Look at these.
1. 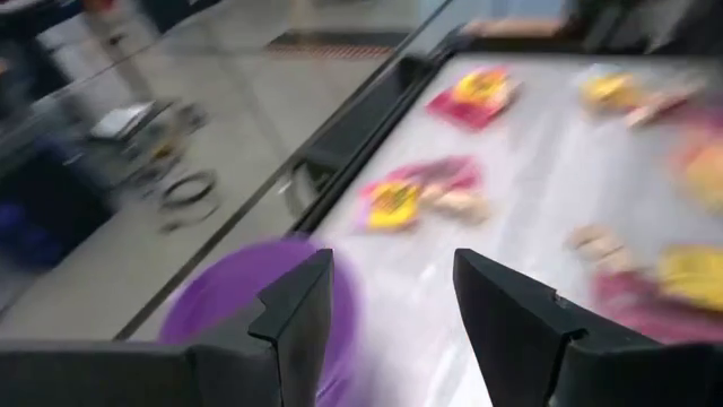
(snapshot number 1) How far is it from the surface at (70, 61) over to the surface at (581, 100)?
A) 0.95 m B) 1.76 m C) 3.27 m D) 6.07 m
C
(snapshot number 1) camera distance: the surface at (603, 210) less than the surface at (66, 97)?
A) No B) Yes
B
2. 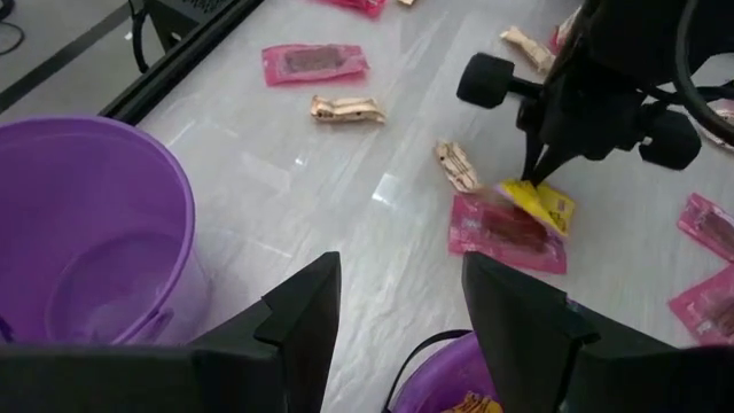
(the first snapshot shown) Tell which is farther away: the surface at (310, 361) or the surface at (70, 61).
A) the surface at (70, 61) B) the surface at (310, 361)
A
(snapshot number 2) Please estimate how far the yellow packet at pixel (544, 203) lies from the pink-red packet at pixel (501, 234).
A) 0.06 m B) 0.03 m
A
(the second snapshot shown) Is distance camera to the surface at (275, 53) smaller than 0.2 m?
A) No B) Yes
A
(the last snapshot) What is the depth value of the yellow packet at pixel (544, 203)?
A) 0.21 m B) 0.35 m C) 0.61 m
B
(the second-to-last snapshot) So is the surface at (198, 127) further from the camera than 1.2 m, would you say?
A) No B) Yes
B
